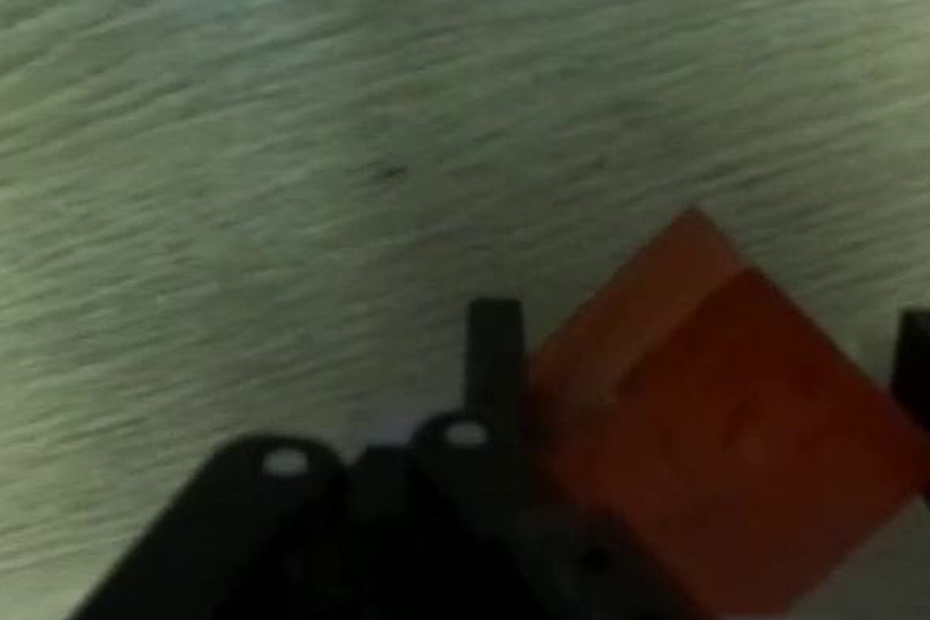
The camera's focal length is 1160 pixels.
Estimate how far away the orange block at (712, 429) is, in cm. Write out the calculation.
Real size ≈ 4.9 cm
Opposite edges: (585, 304), (845, 559)
Size in the image = √((845 − 585)² + (559 − 304)²) = 364 px
Depth = focal length × real size ÷ size in the image = 1160 × 4.9 ÷ 364 = 15.6 cm
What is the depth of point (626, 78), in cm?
18.1
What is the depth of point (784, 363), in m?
0.148
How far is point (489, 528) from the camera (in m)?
0.102
